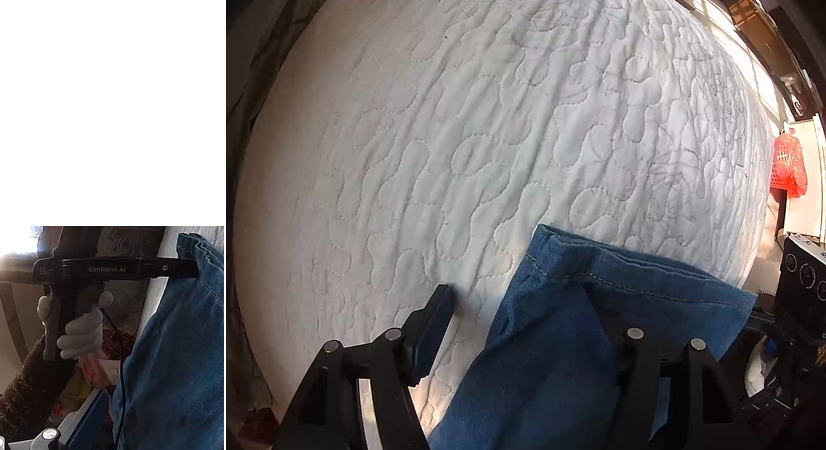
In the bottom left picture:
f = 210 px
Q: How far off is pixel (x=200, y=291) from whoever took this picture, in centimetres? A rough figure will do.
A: 13
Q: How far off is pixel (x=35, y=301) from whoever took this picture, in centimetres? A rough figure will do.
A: 115
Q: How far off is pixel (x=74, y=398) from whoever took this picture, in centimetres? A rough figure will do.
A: 125
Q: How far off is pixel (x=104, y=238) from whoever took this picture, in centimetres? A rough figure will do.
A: 47
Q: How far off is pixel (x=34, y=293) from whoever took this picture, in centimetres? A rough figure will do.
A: 110
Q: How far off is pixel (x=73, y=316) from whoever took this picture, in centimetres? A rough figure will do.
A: 23
